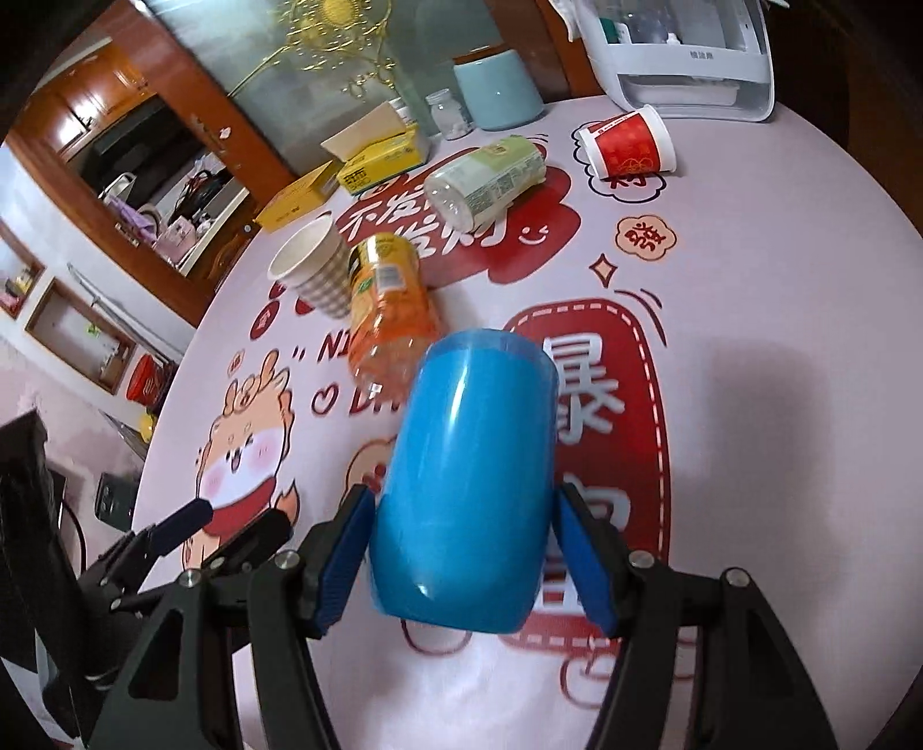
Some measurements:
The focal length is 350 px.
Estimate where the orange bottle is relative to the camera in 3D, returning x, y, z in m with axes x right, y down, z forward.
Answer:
(-0.037, -0.041, 0.192)
